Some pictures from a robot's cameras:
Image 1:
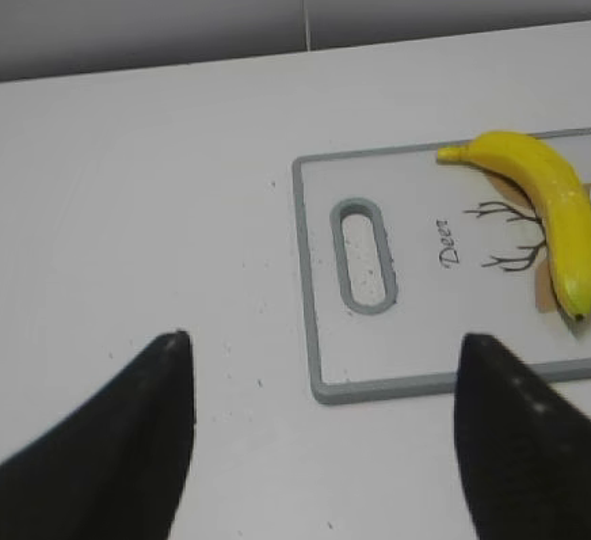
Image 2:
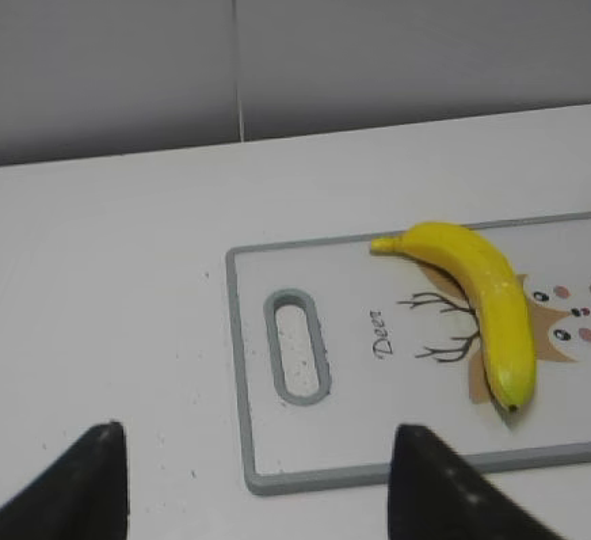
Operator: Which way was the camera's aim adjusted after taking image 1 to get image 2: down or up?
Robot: Up
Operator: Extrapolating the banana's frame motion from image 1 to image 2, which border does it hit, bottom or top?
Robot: Bottom
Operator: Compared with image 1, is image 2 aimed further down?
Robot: No
